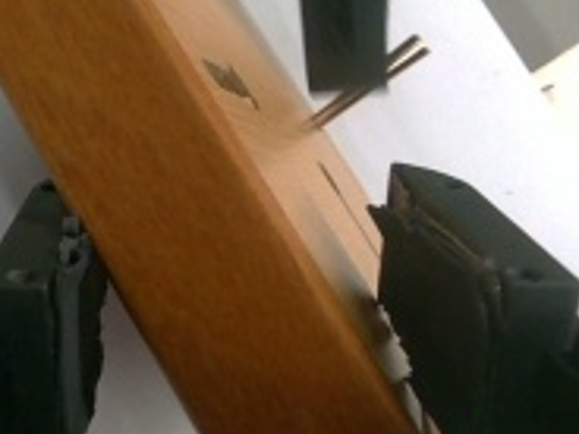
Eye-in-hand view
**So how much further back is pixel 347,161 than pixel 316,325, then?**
Around 197 mm

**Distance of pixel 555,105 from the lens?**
Around 2484 mm

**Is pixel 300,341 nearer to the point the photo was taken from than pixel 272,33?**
Yes

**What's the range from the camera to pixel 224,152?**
Around 77 mm

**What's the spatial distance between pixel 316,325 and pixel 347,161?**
Around 200 mm

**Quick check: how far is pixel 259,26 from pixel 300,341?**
Around 217 mm

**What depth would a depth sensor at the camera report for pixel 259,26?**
Around 274 mm

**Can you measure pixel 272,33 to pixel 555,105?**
Around 2404 mm

